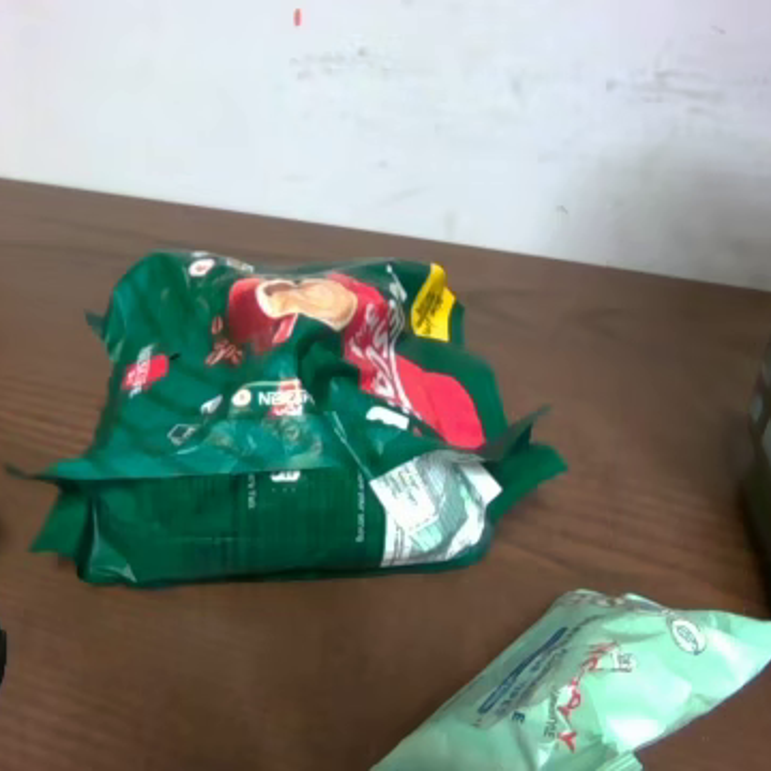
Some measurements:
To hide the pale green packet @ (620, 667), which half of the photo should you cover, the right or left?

Right

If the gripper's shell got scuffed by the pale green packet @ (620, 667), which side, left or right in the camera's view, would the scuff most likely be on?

Right

